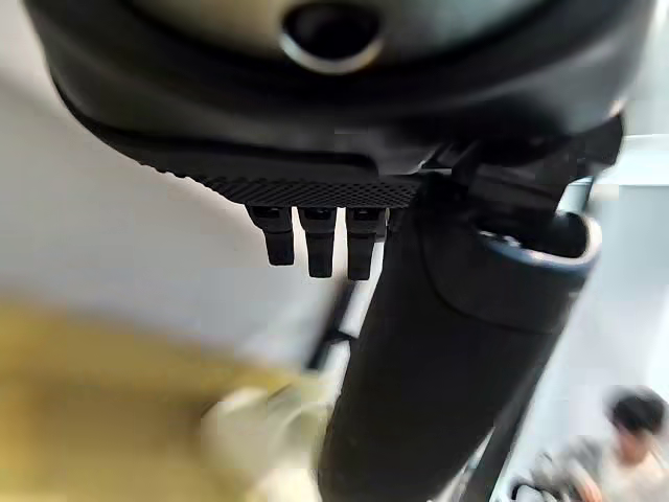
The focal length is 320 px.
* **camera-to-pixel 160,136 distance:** 6.1 centimetres
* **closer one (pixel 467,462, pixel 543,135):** pixel 543,135
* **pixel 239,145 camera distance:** 6.3 centimetres
